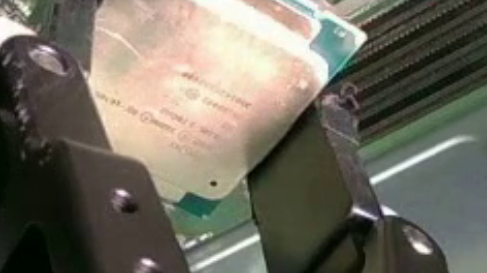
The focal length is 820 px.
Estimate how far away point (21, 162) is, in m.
0.101
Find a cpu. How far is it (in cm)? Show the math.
Location: (199, 92)
Endpoints: (96, 11), (287, 130)
Span in pixels = √((287 − 96)² + (130 − 11)²) = 225 px
True span ≈ 4.0 cm
Depth = focal length × true span / span in pixels = 820 × 4.0 / 225 = 14.6 cm
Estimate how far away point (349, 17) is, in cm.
23.4
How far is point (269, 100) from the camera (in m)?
0.145
